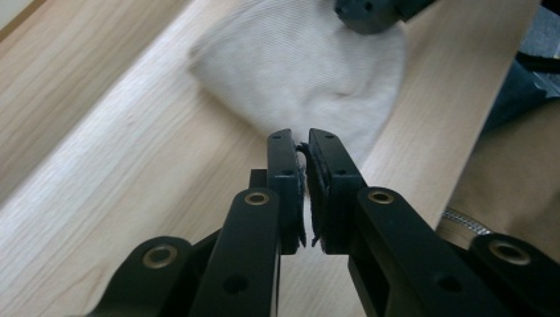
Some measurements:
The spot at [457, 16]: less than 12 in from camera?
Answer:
yep
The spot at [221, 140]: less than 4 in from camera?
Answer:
nope
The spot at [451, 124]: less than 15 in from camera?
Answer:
yep
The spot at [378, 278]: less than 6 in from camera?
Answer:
yep
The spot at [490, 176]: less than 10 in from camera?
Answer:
yep
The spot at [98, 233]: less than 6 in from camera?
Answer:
yep
